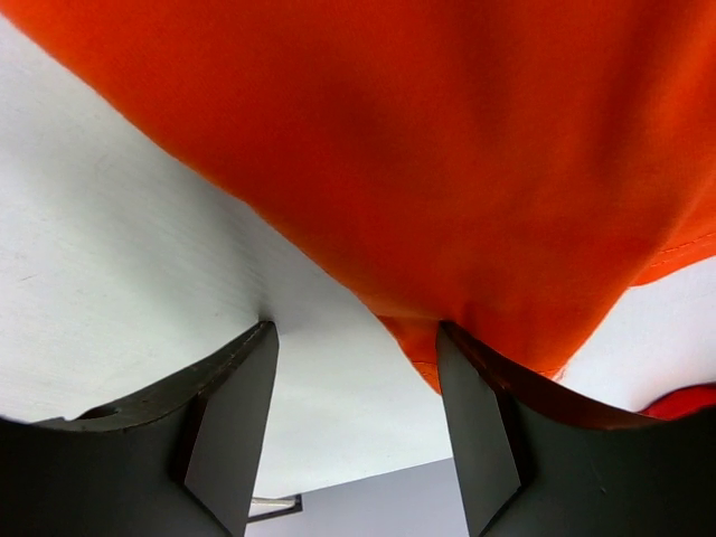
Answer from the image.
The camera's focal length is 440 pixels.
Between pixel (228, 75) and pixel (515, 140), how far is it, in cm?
~5.9 cm
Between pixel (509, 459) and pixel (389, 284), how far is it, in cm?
~6.0 cm
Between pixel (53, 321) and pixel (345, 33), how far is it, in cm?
~11.8 cm
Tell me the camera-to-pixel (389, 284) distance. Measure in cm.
12.5 cm or so.
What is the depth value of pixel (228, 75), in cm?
Roughly 7.3 cm.
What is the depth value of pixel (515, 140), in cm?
It's 9.4 cm away.
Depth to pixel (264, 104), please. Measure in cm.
About 7.8 cm from the camera.
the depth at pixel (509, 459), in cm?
Roughly 7.5 cm.
